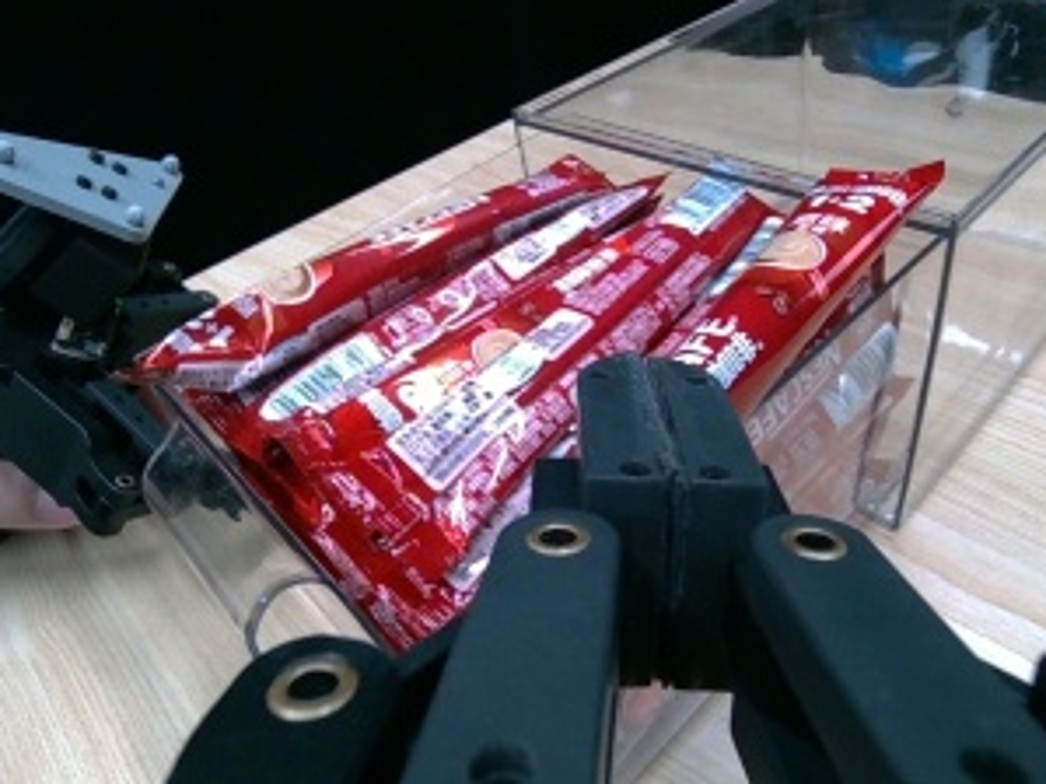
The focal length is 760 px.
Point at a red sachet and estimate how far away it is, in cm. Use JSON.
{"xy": [288, 316], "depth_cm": 19.2}
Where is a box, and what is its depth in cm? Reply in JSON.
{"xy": [998, 75], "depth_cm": 30.9}
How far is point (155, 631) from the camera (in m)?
0.256
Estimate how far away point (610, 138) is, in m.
0.240
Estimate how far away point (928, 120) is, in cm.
34.5
